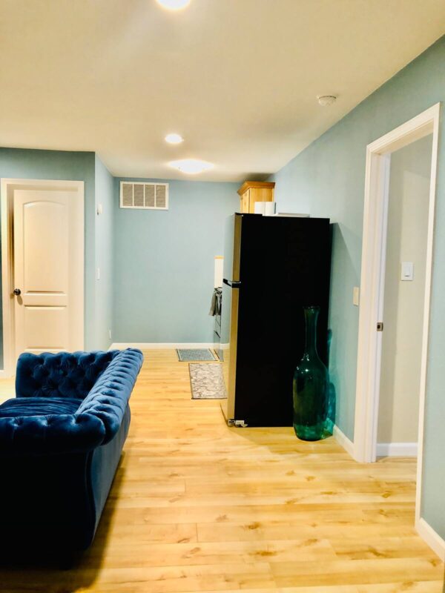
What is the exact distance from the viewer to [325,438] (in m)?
3.50

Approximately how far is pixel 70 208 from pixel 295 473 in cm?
355

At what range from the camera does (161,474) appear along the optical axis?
2854 mm

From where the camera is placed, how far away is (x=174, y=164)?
17.8 feet

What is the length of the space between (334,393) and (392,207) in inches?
56.6

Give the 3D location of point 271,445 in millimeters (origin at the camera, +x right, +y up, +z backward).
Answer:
(345, -1061, -3334)

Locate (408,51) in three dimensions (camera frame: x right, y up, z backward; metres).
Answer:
(0.93, 1.22, -2.34)

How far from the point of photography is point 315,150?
410cm

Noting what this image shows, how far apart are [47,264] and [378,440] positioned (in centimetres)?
370

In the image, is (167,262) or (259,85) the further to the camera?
(167,262)

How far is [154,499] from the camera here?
2535mm

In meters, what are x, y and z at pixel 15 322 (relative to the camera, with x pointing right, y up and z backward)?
(-2.23, -0.28, -5.05)

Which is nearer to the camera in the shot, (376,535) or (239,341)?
(376,535)

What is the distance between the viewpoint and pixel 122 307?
6.58 meters

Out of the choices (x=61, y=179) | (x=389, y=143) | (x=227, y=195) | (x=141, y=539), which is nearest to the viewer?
(x=141, y=539)

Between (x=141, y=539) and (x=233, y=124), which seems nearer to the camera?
(x=141, y=539)

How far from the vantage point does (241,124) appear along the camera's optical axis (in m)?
3.70

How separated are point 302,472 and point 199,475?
65cm

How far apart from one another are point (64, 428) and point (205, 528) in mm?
984

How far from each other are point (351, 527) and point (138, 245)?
4.95 meters

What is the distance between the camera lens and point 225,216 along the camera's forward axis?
6.64 meters

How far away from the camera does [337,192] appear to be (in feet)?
11.8

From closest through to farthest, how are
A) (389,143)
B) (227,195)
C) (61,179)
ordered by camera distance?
(389,143) < (61,179) < (227,195)
